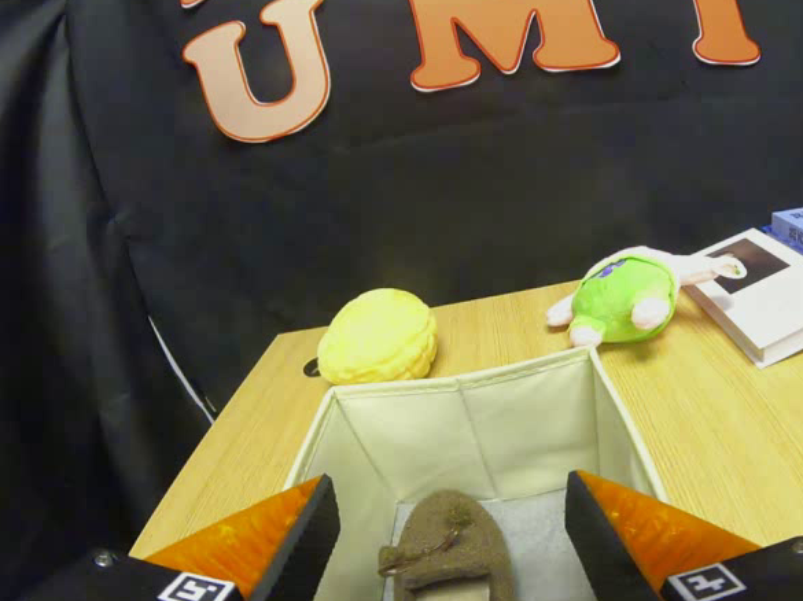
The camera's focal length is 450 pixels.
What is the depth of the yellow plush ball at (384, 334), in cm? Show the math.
Real size ≈ 14.4 cm
Edge pixels: (320, 341), (436, 330)
Size in the image = sqrt((436 - 320)^2 + (341 - 330)^2) = 117 px
Depth = focal length * real size / size in the image = 450 * 14.4 / 117 = 55.4 cm
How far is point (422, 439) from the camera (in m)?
0.32
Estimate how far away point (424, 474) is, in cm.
34.2
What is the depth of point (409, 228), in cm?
77.7
